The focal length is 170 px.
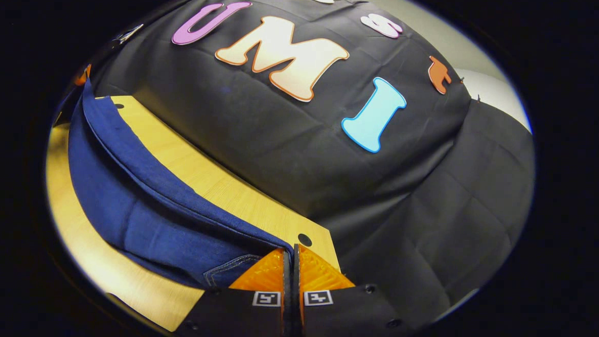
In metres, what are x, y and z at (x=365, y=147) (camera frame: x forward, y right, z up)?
(0.501, 0.215, 0.078)

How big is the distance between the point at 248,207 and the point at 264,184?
0.385 ft

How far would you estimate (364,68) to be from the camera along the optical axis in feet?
1.304

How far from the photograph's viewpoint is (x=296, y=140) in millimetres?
462

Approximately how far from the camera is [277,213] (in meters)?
0.508

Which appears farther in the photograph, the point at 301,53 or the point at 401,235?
the point at 401,235

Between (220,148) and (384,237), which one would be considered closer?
(220,148)

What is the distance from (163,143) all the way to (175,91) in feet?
0.632

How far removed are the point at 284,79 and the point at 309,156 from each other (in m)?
0.267

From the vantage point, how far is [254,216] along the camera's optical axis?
1.376 feet

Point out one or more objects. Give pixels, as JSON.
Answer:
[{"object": "jeans", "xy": [133, 210]}]

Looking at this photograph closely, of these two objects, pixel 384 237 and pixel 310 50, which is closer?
pixel 310 50

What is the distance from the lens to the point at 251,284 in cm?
7.0

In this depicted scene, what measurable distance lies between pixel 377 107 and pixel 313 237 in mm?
535

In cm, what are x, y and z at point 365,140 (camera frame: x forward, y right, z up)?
(49.1, 21.4, 10.4)

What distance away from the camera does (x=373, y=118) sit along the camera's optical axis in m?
0.467

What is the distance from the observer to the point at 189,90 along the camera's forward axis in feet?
1.153

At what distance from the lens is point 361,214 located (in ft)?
2.188
